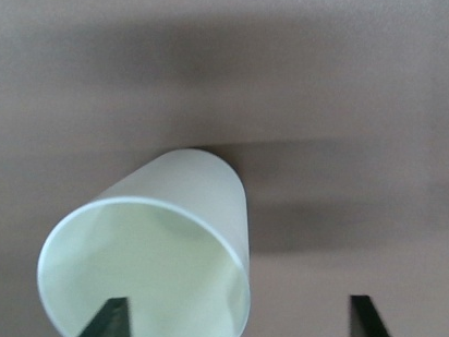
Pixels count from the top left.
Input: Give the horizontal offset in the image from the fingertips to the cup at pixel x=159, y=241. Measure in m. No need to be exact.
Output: Something like 0.04 m left.
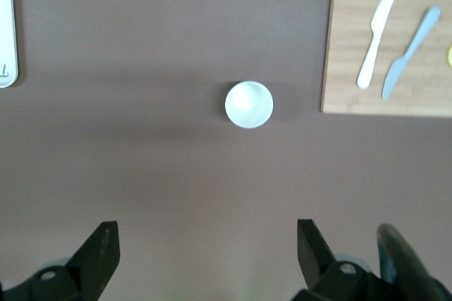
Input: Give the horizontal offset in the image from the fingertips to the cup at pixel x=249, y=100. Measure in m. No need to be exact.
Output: Something like 0.06 m right.
